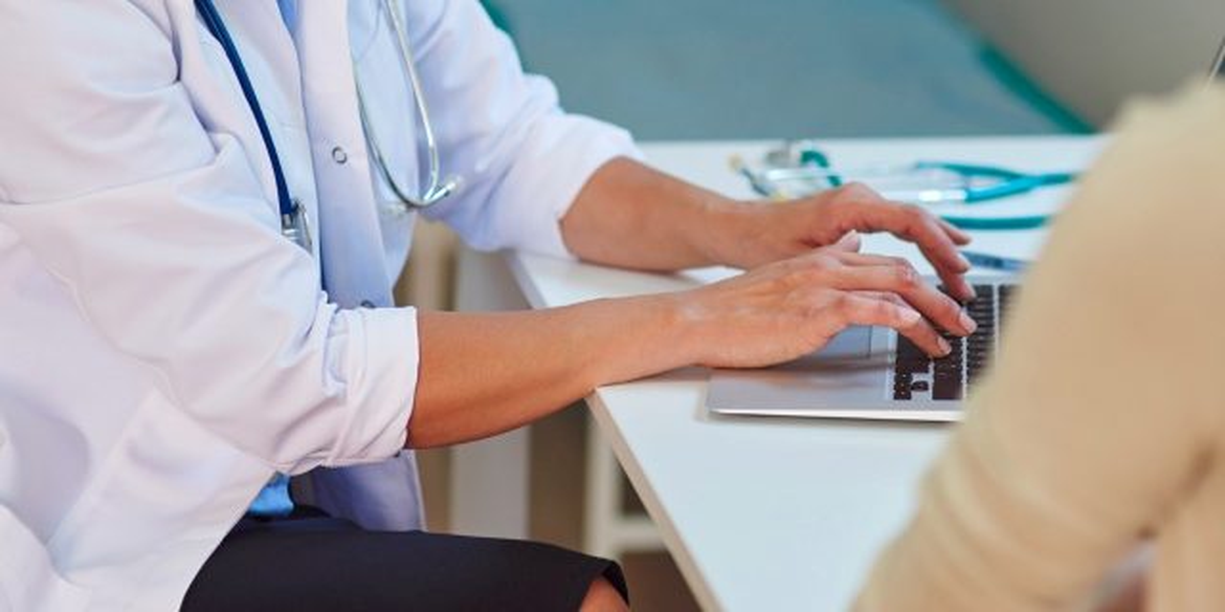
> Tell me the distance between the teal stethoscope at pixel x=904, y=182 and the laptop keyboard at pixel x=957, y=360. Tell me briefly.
Close to 0.49m.
